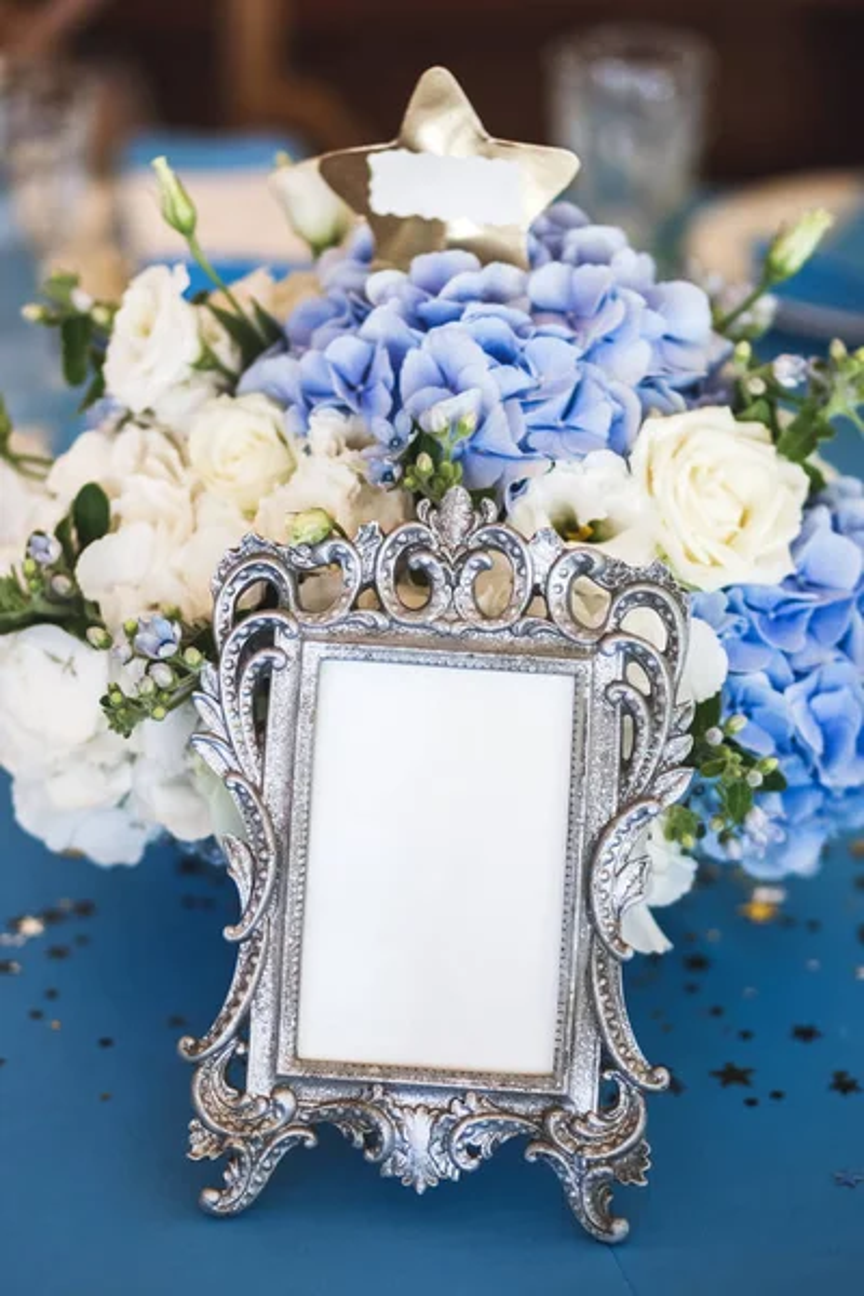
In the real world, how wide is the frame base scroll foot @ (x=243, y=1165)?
Roughly 3.4 cm.
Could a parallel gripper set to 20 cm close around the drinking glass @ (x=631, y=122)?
Yes
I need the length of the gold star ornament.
About 7.2 cm.
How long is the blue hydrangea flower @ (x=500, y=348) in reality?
13.3 cm or so.
